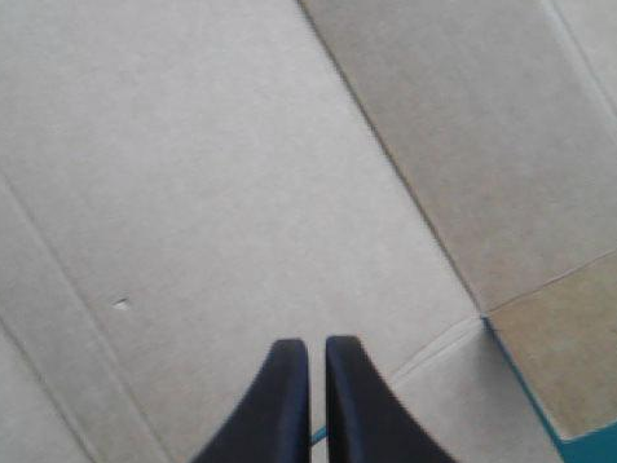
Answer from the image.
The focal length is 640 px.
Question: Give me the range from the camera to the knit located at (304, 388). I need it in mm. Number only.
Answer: No knit in view.

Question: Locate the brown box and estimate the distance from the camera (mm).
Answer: (225, 132), 278 millimetres

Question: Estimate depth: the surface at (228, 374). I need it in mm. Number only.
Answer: 269

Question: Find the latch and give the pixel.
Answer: Latch not found.

